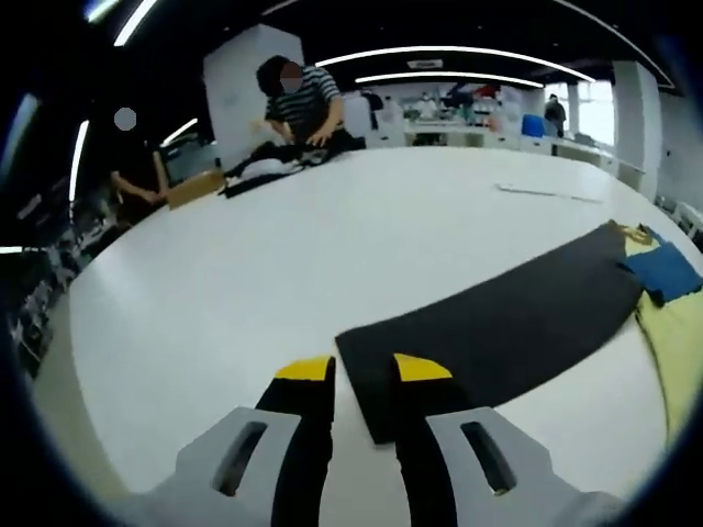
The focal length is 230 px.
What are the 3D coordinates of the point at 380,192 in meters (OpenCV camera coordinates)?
(0.036, -0.124, 0.427)

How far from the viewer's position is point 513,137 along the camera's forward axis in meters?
1.70

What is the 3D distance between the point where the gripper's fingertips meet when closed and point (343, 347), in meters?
0.04

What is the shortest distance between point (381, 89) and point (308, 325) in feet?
21.82

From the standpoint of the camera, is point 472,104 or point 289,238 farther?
point 472,104

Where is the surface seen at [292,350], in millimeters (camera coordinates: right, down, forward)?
(-51, 68, 157)

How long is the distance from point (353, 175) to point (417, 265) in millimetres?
421

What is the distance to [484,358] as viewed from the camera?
127 millimetres

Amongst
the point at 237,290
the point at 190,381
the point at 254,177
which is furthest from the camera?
the point at 254,177

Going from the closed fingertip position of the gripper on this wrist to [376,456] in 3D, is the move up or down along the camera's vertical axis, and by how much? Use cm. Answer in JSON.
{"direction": "down", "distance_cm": 5.3}

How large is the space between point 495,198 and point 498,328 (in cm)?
28.7

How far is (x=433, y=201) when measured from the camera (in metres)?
0.36

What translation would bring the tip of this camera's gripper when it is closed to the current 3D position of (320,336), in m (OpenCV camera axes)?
(-0.029, 0.008, 0.042)

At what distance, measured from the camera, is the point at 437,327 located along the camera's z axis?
0.515 feet

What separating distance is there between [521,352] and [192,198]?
3.739 feet

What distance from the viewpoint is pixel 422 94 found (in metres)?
4.78

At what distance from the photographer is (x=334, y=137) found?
81.6 cm

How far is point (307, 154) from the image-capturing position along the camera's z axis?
0.81 meters

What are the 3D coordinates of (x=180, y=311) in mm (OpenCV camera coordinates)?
(-212, 62, 208)

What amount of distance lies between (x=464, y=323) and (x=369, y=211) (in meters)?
0.24

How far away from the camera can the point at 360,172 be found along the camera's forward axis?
0.59m

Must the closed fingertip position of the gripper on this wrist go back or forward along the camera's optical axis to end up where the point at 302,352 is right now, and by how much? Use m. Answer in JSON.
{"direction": "forward", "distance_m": 0.031}

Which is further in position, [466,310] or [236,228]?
[236,228]

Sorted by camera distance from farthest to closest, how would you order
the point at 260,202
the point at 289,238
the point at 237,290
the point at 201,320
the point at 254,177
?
the point at 254,177 > the point at 260,202 > the point at 289,238 > the point at 237,290 > the point at 201,320

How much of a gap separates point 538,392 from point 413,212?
28.1cm

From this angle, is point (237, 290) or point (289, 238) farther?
point (289, 238)

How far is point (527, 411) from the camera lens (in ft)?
0.29
